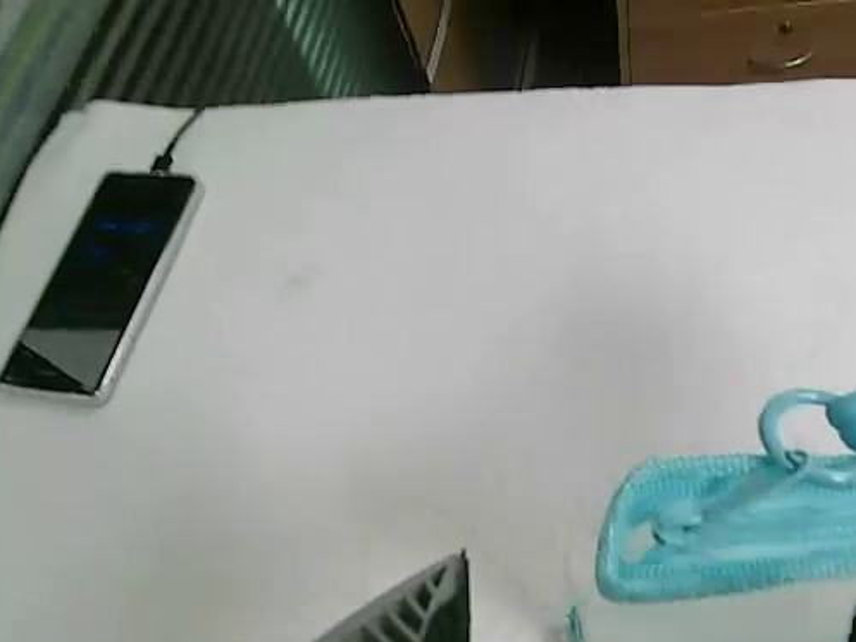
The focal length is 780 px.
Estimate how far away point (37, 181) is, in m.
0.458
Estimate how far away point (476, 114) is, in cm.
43.2
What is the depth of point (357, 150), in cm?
43.6
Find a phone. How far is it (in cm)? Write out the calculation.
Location: (95, 284)
Edges: (48, 392), (170, 160)
Apparent span = sqrt((170 - 48)**2 + (392 - 160)**2) = 262 px
Physical span ~ 14.6 cm
Distance from the camera = focal length * physical span / apparent span = 780 * 14.6 / 262 = 43.5 cm
